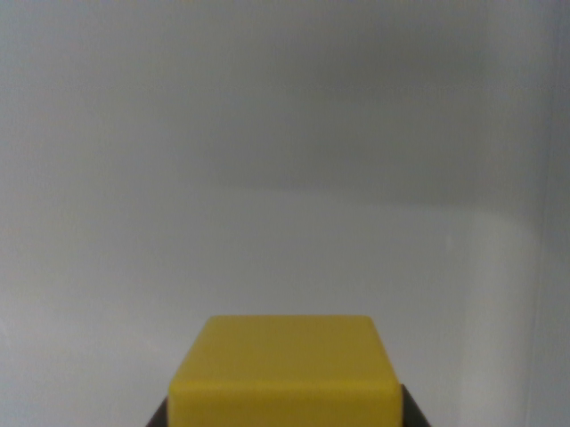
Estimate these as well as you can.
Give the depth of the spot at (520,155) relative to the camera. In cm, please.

About 25.6 centimeters.

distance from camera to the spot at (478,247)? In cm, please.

Maybe 26.6 centimeters.

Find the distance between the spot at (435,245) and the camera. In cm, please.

Close to 26.8 centimeters.

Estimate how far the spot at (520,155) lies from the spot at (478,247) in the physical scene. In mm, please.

Best guess: 48 millimeters.

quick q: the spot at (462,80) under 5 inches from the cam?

no

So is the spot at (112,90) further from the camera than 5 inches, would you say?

yes

